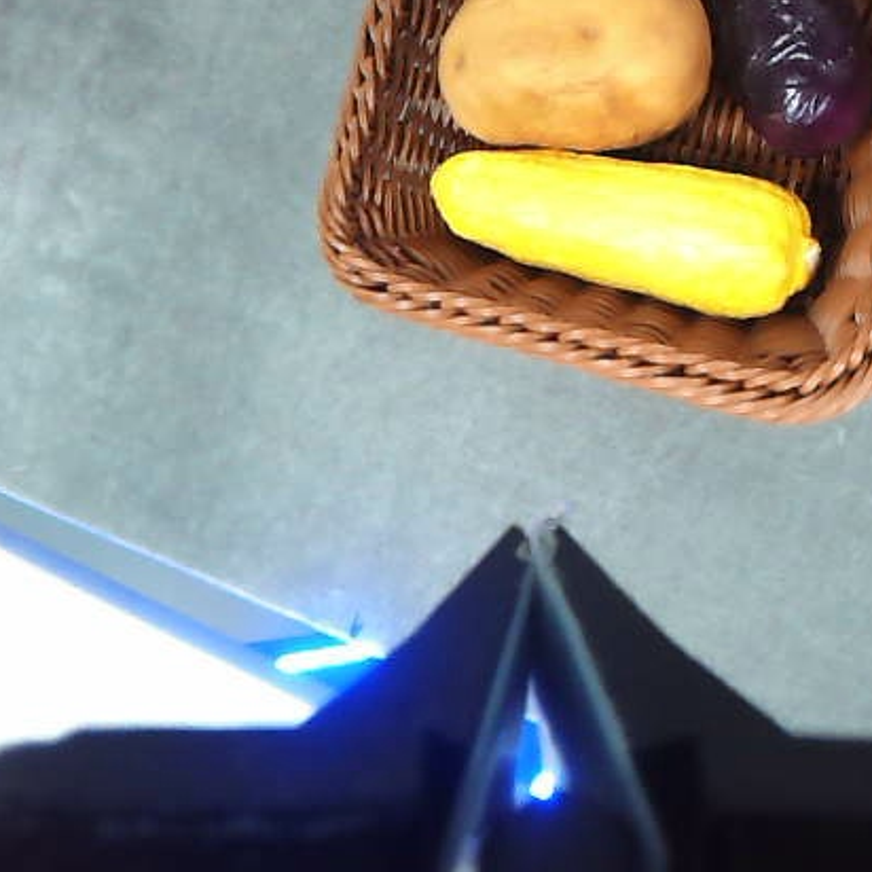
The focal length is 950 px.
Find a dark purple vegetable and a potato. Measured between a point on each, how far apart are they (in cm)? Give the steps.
Dark purple vegetable: pixel (792, 51), depth ≈ 28.0 cm
Potato: pixel (570, 51), depth ≈ 28.7 cm
Difference in the image plane ≈ 6.5 cm
Depth difference = 28.7 − 28.0 = 0.7 cm
Total distance = √(difference in the image plane² + depth difference²) = √(6.5² + 0.7²) = 6.5 cm
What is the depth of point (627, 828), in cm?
7.5
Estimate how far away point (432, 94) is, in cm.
33.9
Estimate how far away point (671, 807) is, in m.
0.062
